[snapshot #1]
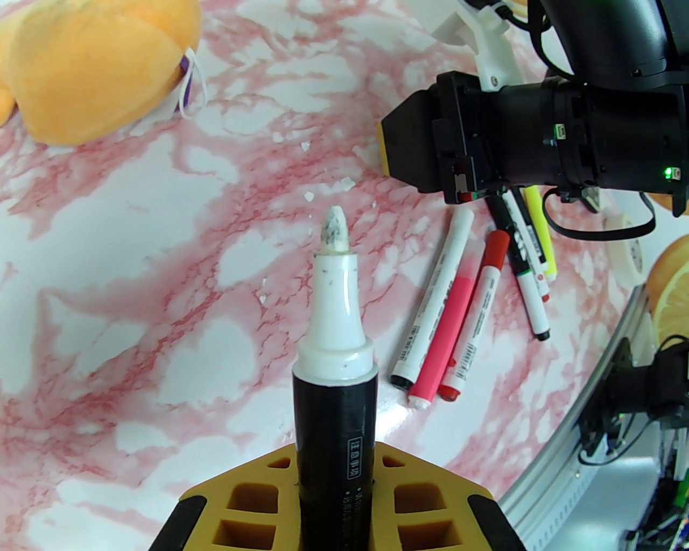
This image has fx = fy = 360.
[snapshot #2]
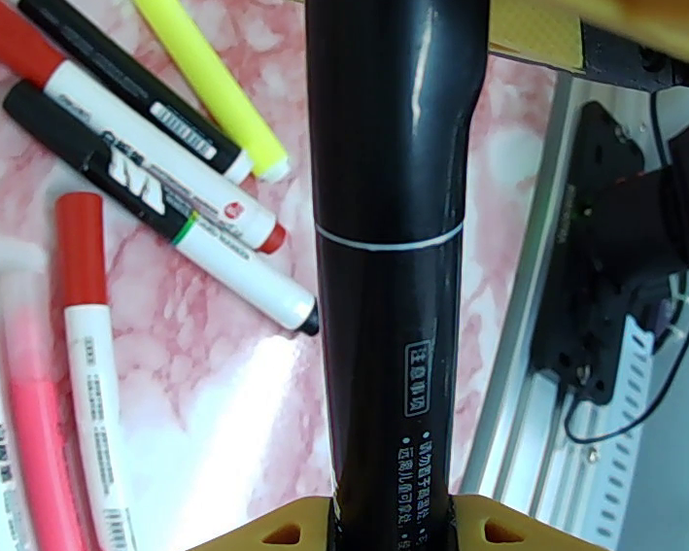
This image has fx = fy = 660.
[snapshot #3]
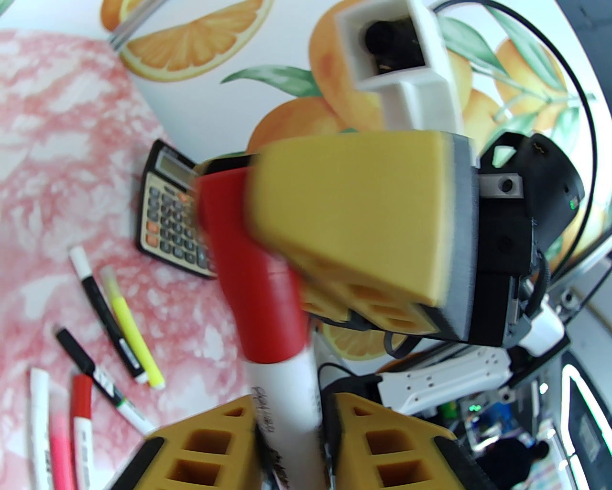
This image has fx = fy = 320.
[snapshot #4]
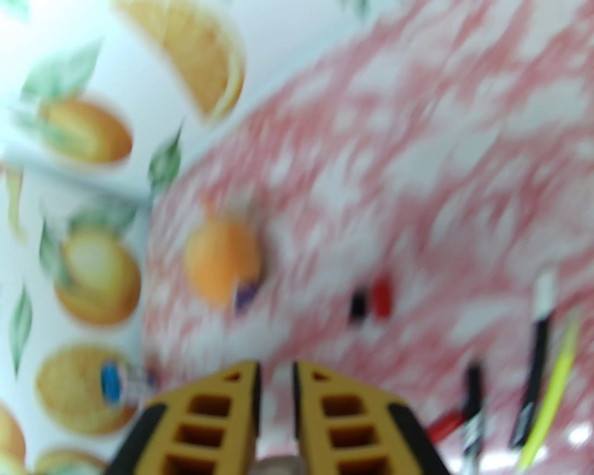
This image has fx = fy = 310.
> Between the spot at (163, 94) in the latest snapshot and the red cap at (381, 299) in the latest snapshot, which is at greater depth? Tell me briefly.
The spot at (163, 94) in the latest snapshot, by depth.
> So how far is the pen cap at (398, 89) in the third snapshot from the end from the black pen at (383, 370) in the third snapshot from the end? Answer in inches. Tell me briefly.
Estimated: 1.1 inches.
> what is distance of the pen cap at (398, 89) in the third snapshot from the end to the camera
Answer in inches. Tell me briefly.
2.0 inches.
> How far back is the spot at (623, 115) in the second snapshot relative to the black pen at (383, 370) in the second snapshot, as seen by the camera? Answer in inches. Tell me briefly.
14.9 inches farther.
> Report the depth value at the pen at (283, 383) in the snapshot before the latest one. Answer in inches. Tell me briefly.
About 2.5 inches.
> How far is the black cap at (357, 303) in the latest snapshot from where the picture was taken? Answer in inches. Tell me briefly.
About 10.6 inches from the camera.
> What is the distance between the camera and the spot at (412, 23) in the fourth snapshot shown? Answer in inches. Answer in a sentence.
Its depth is about 12.1 inches.
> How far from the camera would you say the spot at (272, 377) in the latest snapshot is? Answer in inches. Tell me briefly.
Maybe 13.1 inches.
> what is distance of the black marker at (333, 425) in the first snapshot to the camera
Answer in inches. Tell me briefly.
About 2.1 inches from the camera.
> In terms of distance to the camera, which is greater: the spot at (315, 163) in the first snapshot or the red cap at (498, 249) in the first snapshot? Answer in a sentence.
The farther one is the red cap at (498, 249) in the first snapshot.
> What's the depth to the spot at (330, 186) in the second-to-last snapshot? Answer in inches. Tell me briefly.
About 2.1 inches from the camera.
